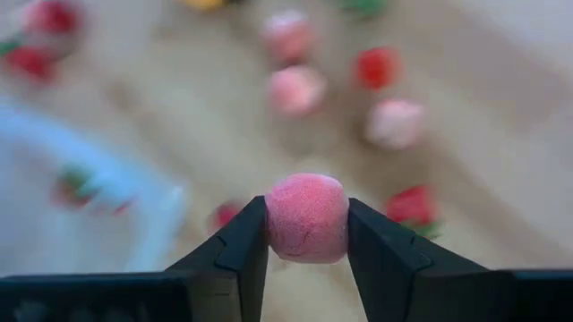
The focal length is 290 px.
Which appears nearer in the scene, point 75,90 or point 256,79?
point 256,79

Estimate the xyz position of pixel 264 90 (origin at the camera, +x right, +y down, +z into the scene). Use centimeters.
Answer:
(-1.5, -5.1, 21.5)

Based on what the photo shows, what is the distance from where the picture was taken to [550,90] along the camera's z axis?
167mm

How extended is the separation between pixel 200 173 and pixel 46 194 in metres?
0.180

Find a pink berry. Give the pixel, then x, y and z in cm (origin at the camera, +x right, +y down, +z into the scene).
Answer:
(305, 206), at (0.7, 1.5, 9.5)

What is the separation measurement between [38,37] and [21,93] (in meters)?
0.060

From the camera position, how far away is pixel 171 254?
0.832ft

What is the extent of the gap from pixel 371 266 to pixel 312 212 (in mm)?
24

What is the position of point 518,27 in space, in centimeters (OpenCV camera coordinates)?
(13.6, -7.7, 16.8)

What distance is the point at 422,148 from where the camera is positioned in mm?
189

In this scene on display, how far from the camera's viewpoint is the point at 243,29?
21.5 centimetres

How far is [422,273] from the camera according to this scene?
5.8 cm

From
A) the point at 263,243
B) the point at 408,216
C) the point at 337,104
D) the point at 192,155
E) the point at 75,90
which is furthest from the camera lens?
the point at 75,90

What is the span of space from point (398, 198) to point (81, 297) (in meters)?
0.177

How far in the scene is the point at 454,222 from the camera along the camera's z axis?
189 mm

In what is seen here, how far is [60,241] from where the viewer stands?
29.0cm

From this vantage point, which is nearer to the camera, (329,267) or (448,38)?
(448,38)

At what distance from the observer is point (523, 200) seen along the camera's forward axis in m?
0.176
